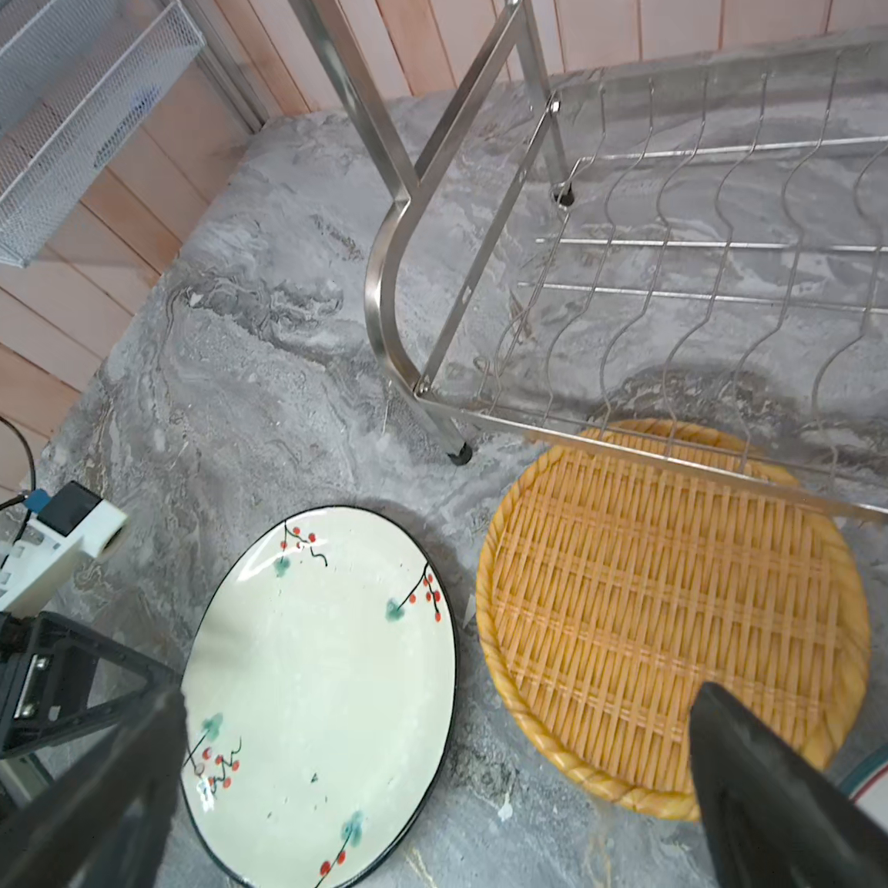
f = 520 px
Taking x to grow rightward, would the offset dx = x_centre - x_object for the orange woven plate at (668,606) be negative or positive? negative
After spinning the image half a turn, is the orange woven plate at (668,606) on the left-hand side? yes
